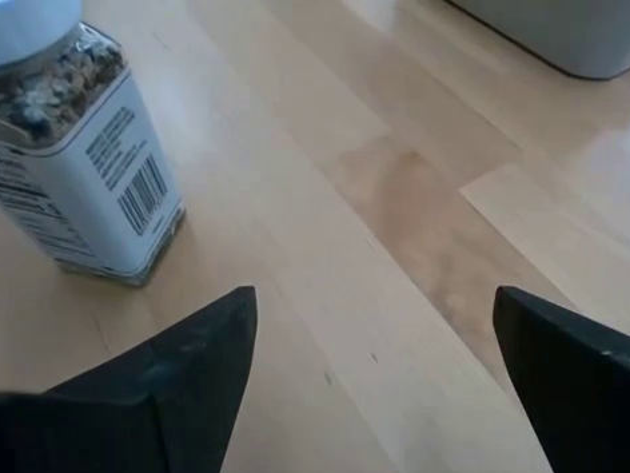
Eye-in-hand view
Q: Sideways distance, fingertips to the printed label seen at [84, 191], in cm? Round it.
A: 8 cm to the left, approximately.
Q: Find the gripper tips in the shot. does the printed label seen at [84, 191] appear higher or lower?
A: In the shot, the printed label seen at [84, 191] appears higher than the gripper tips.
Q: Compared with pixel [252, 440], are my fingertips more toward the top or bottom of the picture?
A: The fingertips are nearer the top of the picture than pixel [252, 440].
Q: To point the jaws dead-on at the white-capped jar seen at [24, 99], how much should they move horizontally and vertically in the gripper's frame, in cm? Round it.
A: Go 9 cm to the left and 5 cm up.
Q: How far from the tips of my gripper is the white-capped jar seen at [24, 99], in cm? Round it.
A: 10 cm.
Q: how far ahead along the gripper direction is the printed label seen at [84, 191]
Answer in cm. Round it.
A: Approx. 3 cm.
